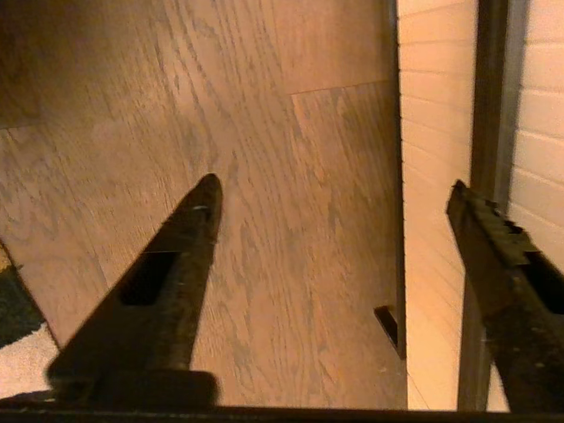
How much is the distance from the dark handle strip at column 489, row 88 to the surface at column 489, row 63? 1.2 centimetres
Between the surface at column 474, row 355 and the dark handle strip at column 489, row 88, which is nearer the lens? the dark handle strip at column 489, row 88
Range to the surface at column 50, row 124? 41.7 centimetres
